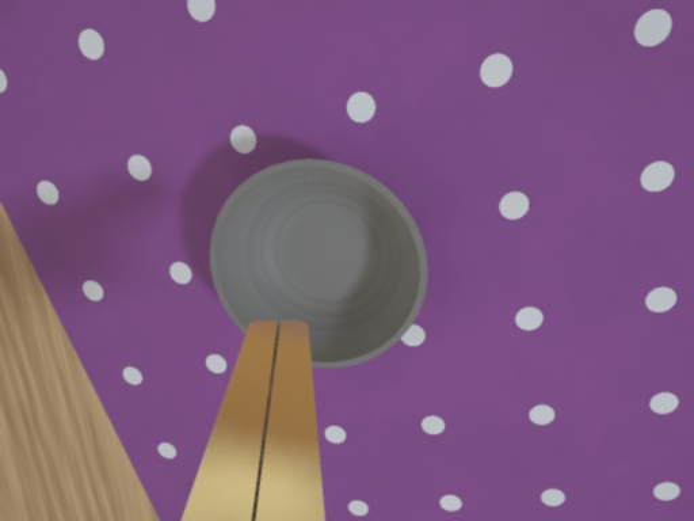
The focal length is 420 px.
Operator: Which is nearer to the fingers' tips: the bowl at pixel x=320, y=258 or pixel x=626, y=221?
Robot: The bowl.
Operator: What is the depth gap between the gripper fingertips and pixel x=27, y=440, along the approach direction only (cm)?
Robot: Approx. 2.7 cm.
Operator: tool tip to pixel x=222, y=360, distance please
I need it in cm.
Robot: Approx. 13.3 cm.
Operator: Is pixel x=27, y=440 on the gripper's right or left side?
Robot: Left.
